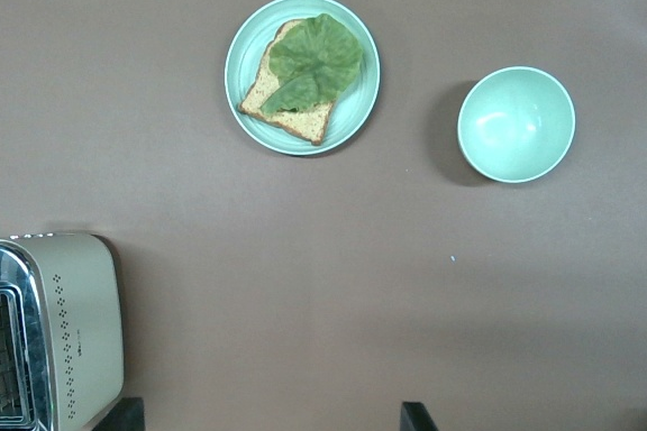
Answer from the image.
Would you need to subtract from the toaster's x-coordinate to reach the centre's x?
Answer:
no
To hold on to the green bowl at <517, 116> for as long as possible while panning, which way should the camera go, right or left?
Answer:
right
